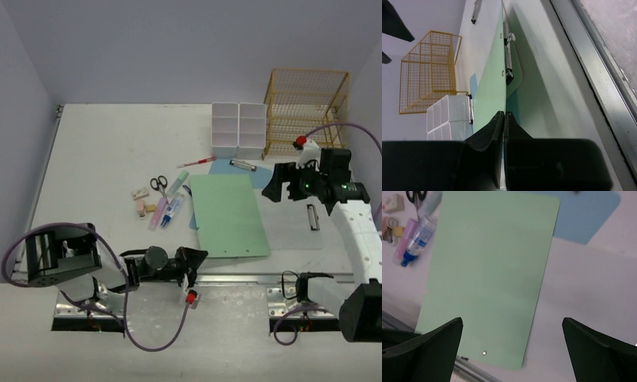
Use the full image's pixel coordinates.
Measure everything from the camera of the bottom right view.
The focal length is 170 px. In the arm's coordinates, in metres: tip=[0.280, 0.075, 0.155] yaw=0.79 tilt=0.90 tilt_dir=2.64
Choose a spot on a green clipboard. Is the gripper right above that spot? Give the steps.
Green clipboard: at (486, 268)
Going straight down, the gripper lands at: (542, 309)
Offset right in the picture ≈ -0.109 m
Offset up in the picture ≈ 0.078 m
Picture right, in the arm's axes = (cos(yaw), sin(yaw)) = (cos(0.79), sin(0.79)) = (0.704, 0.710)
Picture up, in the arm's axes = (-sin(yaw), cos(yaw)) = (-0.710, 0.704)
Move = offset right × picture right + offset up × picture up = -0.109 × (0.704, 0.710) + 0.078 × (-0.710, 0.704) = (-0.132, -0.022) m
Goal = tip + move = (0.280, 0.075) + (-0.132, -0.022) = (0.148, 0.053) m
Distance to move = √((-0.132)² + (-0.022)²) = 0.134 m
Lined up (within 0.02 m)? 0.134 ≥ 0.02, so no
